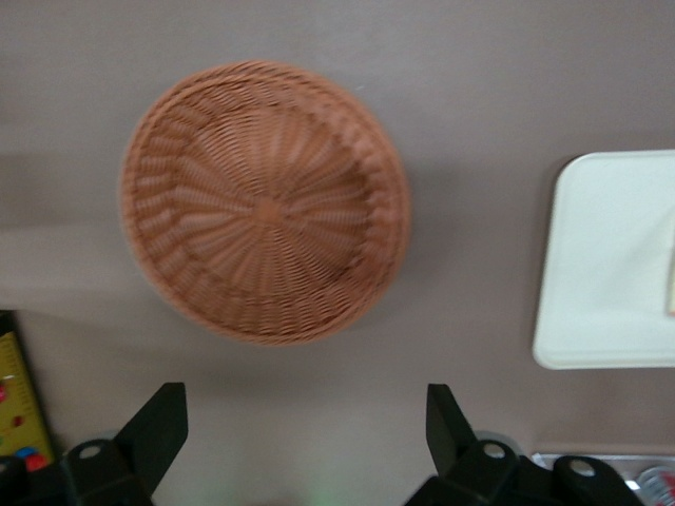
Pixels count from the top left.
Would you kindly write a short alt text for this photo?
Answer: A round woven basket and a white tray on a grey surface, seen from above a robot gripper.
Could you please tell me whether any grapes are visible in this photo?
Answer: No, there are no grapes.
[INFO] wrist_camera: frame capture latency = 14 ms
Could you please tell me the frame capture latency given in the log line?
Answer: 14 ms
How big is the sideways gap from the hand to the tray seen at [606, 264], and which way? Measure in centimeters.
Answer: Right 32.4 cm
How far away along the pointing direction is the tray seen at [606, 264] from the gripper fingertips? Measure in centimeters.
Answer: 31.1 cm
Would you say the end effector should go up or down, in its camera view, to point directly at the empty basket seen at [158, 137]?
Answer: Up
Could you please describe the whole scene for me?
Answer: An empty, round, reddish-brown woven basket sits on a plain grey surface, with a white rounded-corner tray partly visible at the right. A yellow and black item with colourful spots is at the lower left, and part of a clear, shiny item is at the lower right. Two black gripper fingers reach in from the bottom edge.
